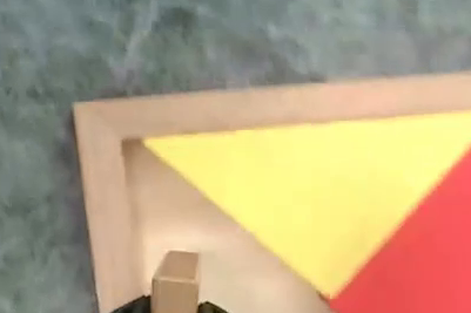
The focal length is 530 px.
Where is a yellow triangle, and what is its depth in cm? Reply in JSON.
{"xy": [322, 186], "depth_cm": 13.9}
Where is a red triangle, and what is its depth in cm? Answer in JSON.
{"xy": [434, 270], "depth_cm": 15.0}
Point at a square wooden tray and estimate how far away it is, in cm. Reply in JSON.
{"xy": [95, 222], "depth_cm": 13.1}
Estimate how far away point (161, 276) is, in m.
0.119
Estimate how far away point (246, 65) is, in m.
0.136
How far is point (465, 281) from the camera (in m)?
0.153
